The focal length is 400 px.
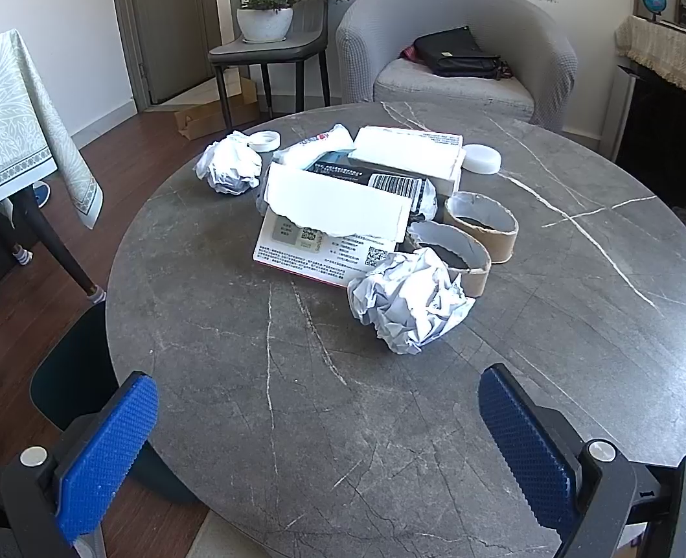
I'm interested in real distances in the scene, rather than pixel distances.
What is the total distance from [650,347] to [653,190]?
1565mm

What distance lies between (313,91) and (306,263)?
69.15 inches

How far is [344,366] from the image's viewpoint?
0.616ft

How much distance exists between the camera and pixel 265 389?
0.583 ft

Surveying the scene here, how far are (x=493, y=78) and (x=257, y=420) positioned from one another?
129.8cm

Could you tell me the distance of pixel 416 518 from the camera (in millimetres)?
133

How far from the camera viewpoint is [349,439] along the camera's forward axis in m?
0.160

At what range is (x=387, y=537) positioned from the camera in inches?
5.02

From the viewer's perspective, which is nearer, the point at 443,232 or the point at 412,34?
the point at 443,232

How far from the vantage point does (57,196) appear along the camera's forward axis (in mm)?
1390

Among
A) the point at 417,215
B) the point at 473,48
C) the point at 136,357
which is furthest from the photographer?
the point at 473,48

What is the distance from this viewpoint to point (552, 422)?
8.0 centimetres

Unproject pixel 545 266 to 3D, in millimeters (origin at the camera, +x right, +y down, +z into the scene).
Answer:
(132, -6, 236)

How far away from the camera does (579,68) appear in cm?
128.1

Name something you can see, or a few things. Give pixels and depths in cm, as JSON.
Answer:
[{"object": "torn white carton", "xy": [331, 227], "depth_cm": 19.6}, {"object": "round grey table", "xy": [383, 434], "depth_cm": 16.1}]

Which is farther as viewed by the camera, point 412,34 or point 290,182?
point 412,34

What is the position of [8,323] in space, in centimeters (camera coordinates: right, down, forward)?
(-97.3, 15.1, 85.4)

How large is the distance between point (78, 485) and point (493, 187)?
328 millimetres
